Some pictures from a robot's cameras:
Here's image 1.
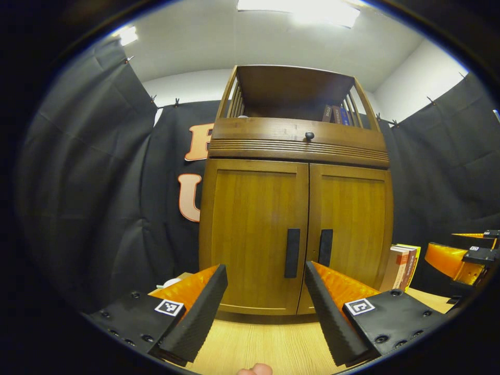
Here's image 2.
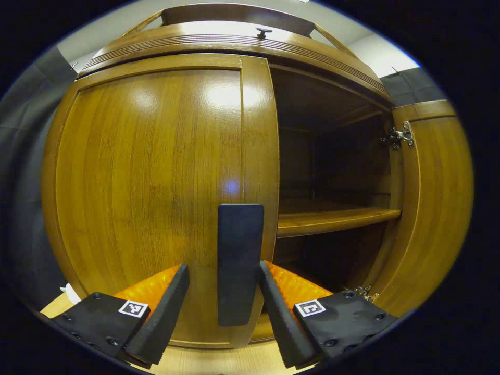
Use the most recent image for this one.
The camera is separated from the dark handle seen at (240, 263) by 12.7 cm.
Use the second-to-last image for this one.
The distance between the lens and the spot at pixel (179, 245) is 96.5 cm.
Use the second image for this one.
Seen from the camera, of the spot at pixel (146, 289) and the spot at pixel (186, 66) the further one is the spot at pixel (186, 66).
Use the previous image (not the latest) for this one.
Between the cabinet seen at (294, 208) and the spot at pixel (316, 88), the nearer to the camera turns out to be the cabinet seen at (294, 208).
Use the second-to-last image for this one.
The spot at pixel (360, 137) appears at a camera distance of 38.6 cm.
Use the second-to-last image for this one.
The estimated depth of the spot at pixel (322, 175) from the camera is 40.1 cm.
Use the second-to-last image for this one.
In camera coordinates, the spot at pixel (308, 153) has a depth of 40.5 cm.
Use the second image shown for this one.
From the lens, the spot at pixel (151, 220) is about 12.5 cm away.
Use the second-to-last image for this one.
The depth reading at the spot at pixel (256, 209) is 40.6 cm.
